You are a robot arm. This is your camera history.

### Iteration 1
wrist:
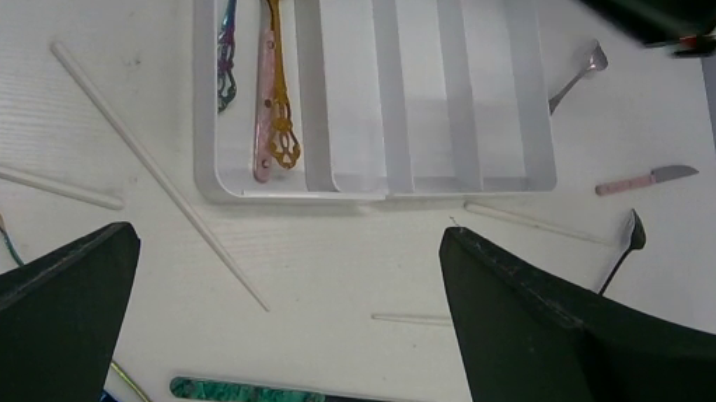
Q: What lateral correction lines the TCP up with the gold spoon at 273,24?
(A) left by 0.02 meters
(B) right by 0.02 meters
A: A

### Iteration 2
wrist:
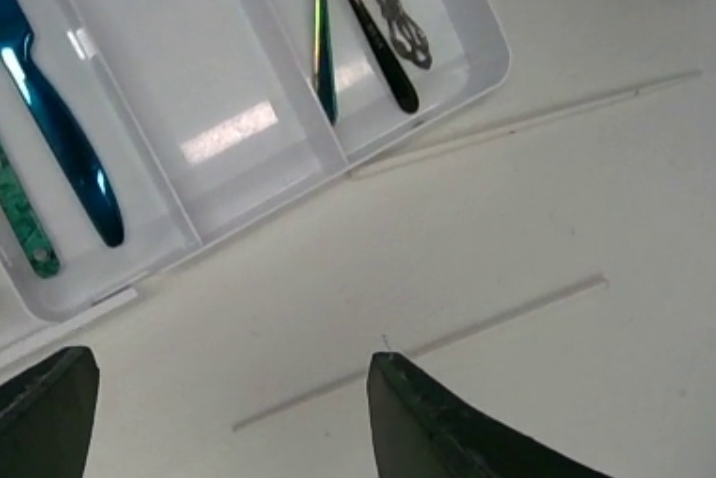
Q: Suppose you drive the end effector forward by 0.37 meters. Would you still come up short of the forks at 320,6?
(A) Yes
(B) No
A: B
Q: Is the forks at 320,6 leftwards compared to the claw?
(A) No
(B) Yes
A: A
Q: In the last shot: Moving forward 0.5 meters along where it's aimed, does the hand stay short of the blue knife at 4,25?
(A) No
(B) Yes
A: A

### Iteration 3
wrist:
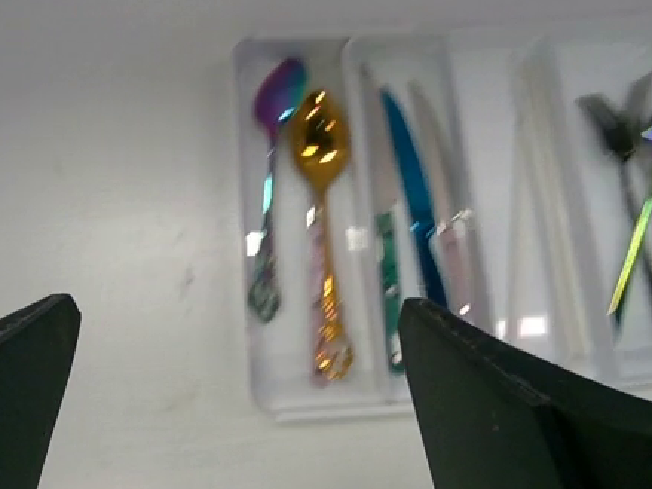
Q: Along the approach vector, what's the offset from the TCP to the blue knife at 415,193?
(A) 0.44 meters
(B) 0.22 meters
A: B
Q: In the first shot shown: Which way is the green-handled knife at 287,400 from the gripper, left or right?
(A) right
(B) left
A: B
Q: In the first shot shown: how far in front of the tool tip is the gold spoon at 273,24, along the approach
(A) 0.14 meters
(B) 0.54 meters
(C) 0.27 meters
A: C
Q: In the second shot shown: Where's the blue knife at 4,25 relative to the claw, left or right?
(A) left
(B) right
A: A
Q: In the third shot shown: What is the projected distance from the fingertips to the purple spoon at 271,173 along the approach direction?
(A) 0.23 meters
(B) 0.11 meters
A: A
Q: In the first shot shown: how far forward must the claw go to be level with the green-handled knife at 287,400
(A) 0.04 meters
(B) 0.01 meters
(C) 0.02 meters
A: A
